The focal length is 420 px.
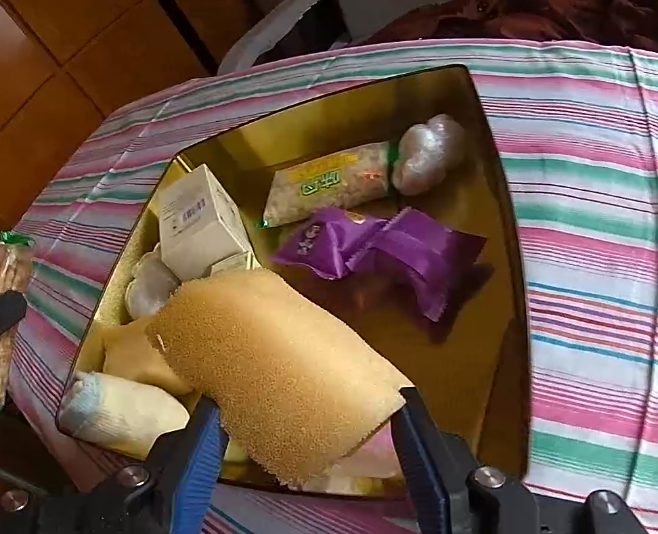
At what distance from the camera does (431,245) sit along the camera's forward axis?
0.213 meters

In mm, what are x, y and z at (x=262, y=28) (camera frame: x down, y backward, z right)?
(-492, -749, -131)

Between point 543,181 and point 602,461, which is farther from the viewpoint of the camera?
point 543,181

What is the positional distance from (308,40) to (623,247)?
107.6cm

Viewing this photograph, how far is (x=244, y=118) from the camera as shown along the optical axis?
0.473 metres

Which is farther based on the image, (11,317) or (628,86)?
(628,86)

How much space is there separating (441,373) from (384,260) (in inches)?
2.66

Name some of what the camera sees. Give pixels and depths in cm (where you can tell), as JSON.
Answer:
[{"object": "tan sponge", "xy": [279, 368], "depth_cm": 10.0}, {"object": "white carton", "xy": [198, 226], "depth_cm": 26.9}, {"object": "gold box", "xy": [512, 287]}]

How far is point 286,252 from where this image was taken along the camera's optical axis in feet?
0.859

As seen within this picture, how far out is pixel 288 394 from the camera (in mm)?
98

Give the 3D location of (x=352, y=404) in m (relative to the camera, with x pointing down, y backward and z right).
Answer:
(0.032, -0.094, 0.006)

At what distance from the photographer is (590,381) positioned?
0.547 ft

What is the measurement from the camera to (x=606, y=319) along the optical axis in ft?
0.591

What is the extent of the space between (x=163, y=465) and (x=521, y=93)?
1.174 ft

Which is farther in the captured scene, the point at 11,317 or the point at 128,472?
the point at 11,317

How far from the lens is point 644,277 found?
7.19 inches

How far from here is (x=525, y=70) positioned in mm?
325

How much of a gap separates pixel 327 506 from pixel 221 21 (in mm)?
1427
